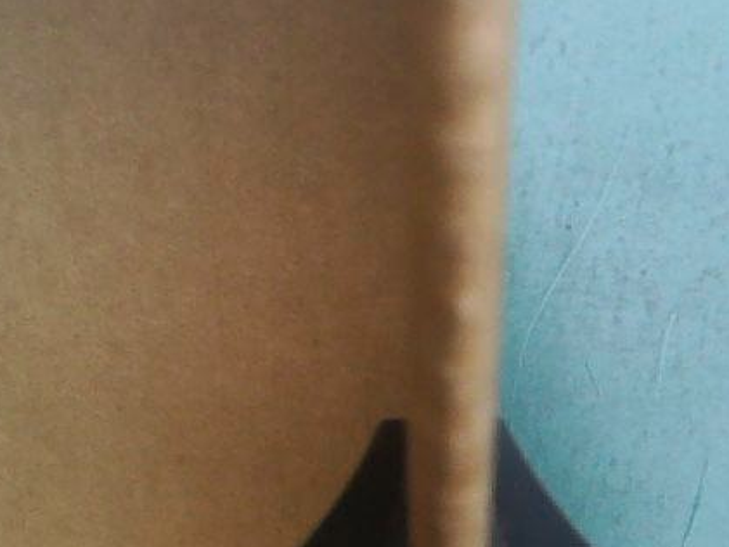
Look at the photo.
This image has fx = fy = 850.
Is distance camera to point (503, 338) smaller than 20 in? Yes
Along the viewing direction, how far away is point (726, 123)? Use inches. Roughly 12.2 in
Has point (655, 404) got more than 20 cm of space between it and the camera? Yes
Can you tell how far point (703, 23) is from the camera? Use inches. Roughly 12.5 in
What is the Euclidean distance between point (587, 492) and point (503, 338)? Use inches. Roughly 2.4 in
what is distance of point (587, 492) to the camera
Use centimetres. Roughly 29.7 cm
